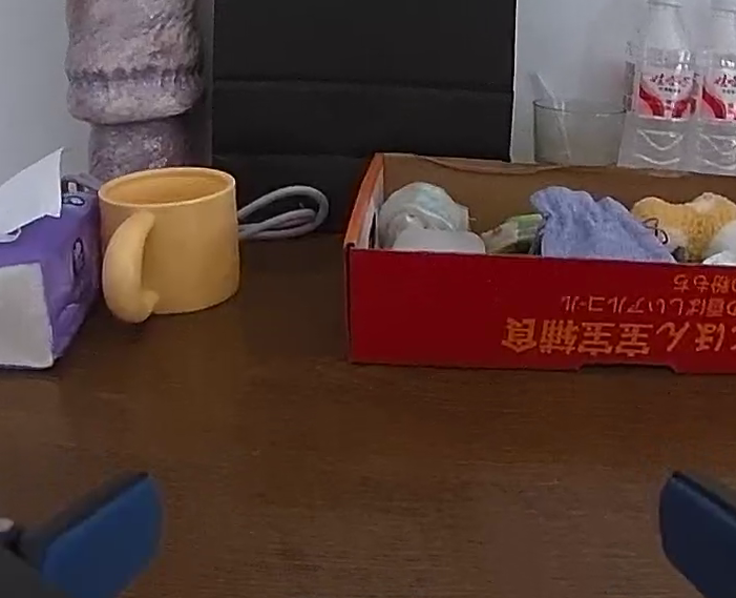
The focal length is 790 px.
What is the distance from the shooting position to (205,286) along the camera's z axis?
0.518m

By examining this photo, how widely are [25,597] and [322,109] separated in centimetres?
60.1

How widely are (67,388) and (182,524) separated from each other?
0.469ft

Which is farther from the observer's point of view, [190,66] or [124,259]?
[190,66]

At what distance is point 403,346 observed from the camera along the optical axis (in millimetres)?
446

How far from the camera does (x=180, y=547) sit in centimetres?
30.5

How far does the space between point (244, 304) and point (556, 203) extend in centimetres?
22.5

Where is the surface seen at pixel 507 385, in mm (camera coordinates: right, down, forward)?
(77, 48, 429)

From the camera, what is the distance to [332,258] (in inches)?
24.19

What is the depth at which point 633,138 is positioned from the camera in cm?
68.2

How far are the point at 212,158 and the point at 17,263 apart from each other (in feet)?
0.937

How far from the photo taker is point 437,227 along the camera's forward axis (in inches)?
21.65

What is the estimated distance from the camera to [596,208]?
0.533 metres

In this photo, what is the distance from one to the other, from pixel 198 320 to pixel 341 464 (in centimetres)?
18.5

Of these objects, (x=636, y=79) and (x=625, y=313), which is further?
(x=636, y=79)

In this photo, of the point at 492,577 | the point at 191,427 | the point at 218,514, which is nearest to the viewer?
the point at 492,577

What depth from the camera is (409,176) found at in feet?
2.082

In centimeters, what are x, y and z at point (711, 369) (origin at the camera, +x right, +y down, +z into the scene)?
(20.3, 4.2, 43.4)

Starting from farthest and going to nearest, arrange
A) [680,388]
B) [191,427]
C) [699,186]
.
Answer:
[699,186] → [680,388] → [191,427]

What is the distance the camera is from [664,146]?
67.5 cm

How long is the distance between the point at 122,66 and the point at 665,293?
19.02 inches

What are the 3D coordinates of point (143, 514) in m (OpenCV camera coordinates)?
(-0.039, 0.037, 0.127)
